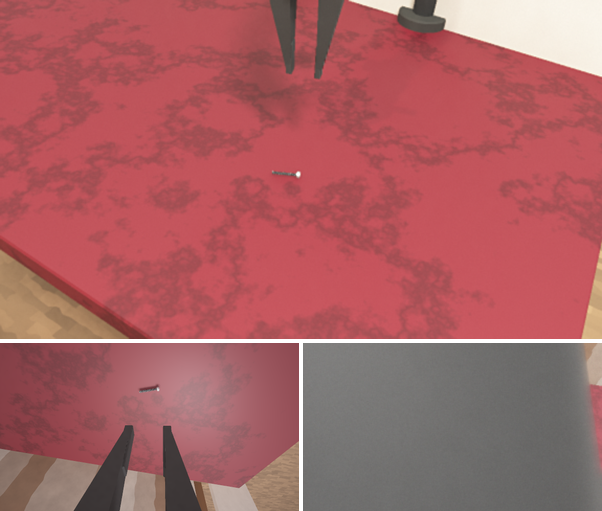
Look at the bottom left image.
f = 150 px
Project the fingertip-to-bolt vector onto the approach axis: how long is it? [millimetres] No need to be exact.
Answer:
Roughly 117 millimetres.
